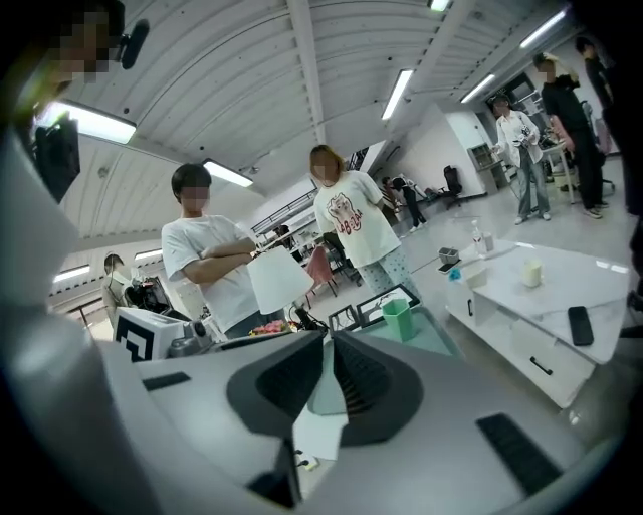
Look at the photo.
Relative to the camera, is the tray near (442, 341) farther off than pixel (239, 200)? Reply YES or NO.
NO
hey which is further back, pixel (327, 393) or pixel (447, 305)
Pixel (447, 305), it's more distant.
Tell me the distance from the viewpoint to pixel (376, 136). Give it in m.
3.31 m from the camera.
Distance, pixel (230, 189) to pixel (408, 245)? Give it in m.
About 3.79 m.
I need to know: is the cup near (399, 319) nearer the camera than pixel (408, 245) is? Reply YES or NO.
YES
